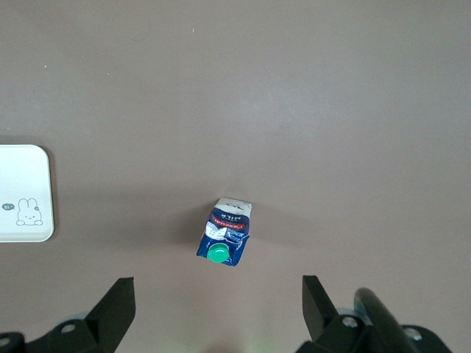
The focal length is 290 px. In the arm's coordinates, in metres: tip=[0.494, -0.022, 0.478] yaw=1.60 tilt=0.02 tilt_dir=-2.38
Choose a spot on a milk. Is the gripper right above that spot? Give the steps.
Milk: at (227, 232)
Where the gripper would land: (233, 182)
Offset right in the image ≈ -0.007 m
Offset up in the image ≈ -0.056 m
Image right, in the arm's axes = (cos(yaw), sin(yaw)) = (cos(1.60), sin(1.60)) = (-0.029, 1.000)
Image up, in the arm's axes = (-sin(yaw), cos(yaw)) = (-1.000, -0.029)
Move = offset right · image right + offset up · image up = -0.007 · (-0.029, 1.000) + (-0.056) · (-1.000, -0.029) = (0.056, -0.005) m
Goal = tip + move = (0.494, -0.022) + (0.056, -0.005) = (0.550, -0.027) m
Distance to move = √(0.056² + (-0.005)²) = 0.056 m
Lined up (within 0.02 m)? 0.056 ≥ 0.02, so no
